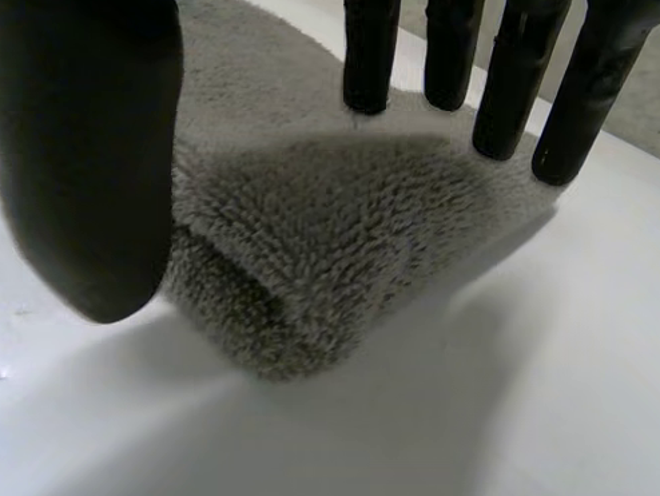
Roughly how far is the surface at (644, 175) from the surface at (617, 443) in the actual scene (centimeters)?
33.4 centimetres.
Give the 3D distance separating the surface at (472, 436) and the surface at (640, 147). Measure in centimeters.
47.3 centimetres.
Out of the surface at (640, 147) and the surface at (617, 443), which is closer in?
The surface at (617, 443).
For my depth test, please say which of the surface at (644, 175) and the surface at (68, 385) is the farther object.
The surface at (644, 175).
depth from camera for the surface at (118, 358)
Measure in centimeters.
22.5 centimetres.
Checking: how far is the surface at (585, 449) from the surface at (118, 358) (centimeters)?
21.6 centimetres.
